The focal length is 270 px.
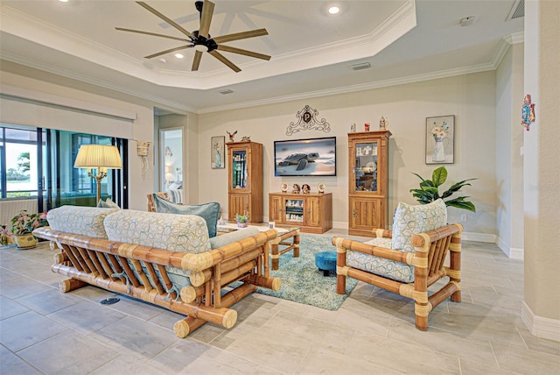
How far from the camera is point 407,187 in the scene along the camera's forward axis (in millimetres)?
5082

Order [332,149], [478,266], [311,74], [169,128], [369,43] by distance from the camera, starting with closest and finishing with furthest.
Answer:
[478,266]
[369,43]
[311,74]
[332,149]
[169,128]

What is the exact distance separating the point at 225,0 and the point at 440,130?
4000 millimetres

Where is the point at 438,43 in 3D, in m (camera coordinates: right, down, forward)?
(2.18, -1.97, 3.74)

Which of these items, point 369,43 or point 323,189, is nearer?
point 369,43

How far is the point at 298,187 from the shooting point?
19.6 feet

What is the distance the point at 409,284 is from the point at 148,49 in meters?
4.99

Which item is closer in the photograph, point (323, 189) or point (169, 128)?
point (323, 189)

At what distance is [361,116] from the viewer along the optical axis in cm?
548

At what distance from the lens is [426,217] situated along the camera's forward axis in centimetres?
207

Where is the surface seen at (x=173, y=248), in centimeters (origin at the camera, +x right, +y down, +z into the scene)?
(-70, 40, 180)

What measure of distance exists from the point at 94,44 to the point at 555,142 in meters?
5.71

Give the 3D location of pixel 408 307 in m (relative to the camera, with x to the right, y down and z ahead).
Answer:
(1.08, 1.01, 2.29)

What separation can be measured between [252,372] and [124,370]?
29.0 inches

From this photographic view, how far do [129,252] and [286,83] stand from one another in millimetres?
4355

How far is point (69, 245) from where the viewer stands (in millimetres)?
2436

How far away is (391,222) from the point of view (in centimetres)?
521

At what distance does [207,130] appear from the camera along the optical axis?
729 centimetres

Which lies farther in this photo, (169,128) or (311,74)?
(169,128)

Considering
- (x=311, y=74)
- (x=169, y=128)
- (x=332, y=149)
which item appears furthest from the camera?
(x=169, y=128)

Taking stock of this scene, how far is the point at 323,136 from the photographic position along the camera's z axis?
5844 mm

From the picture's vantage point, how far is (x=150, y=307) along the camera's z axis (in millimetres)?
2346

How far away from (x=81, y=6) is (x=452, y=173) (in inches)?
235
